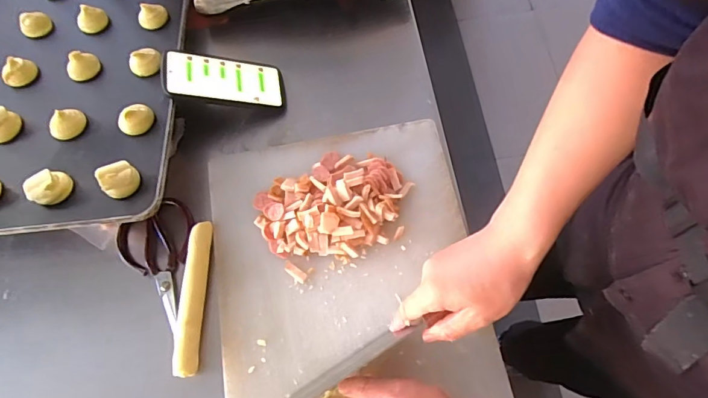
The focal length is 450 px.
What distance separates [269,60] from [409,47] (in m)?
0.248

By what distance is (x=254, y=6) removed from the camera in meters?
0.719

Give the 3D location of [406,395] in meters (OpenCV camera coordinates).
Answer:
(0.052, 0.195, 0.447)

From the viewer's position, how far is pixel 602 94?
0.387 meters

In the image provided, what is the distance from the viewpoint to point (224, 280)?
1.909 feet

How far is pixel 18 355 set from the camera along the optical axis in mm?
572

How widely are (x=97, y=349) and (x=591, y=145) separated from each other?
2.052 ft

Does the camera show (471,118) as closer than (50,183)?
No

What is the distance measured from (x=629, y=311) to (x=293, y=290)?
366mm

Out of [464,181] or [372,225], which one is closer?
[372,225]

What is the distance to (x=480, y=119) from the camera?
1956 mm

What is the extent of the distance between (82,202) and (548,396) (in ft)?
4.060

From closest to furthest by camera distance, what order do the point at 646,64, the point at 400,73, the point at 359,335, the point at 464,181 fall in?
the point at 646,64
the point at 359,335
the point at 400,73
the point at 464,181

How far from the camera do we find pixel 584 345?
0.557 metres

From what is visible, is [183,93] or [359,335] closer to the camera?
[359,335]

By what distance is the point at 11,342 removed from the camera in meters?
0.575

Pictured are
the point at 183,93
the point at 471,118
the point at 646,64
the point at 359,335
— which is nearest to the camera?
the point at 646,64

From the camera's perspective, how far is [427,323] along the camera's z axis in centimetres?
46.1

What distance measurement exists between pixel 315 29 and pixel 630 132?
539mm

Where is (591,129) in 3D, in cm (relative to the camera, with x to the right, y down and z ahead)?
(20.7, -6.0, 39.4)

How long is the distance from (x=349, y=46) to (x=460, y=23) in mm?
1357

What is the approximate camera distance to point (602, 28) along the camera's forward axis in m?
0.373

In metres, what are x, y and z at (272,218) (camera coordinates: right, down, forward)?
(-0.107, 0.026, 0.592)
